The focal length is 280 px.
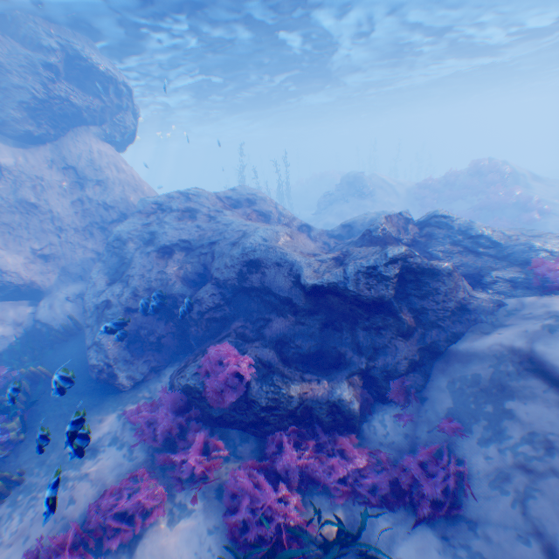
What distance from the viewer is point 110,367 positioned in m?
7.88

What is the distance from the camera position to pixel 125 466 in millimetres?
5852

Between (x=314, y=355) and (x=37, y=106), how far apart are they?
14275 millimetres

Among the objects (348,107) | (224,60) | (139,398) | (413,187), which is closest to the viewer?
(139,398)

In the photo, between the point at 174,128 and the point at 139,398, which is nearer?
the point at 139,398

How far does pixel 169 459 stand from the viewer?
574 cm

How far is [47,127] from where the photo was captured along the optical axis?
1175cm

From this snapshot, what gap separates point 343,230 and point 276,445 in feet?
30.7

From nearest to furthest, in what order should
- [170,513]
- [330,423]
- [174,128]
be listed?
[170,513]
[330,423]
[174,128]

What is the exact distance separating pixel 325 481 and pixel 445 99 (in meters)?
57.3

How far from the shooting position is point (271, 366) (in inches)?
267

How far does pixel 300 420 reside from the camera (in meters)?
6.12

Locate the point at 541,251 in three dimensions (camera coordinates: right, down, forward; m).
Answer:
(7.07, -0.77, 7.55)

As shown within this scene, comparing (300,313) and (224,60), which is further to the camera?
(224,60)

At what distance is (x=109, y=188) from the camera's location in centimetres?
1284

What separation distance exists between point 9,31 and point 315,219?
68.2 feet

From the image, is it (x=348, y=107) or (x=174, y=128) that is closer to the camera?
(x=174, y=128)

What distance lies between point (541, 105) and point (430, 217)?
104 meters

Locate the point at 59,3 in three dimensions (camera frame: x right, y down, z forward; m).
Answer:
(-8.34, -10.49, 10.61)

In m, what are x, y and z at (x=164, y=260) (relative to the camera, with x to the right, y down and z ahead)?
(-3.93, -0.64, 9.57)

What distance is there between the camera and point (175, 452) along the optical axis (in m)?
5.80

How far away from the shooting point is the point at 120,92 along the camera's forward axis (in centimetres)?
1381

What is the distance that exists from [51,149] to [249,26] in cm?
1123
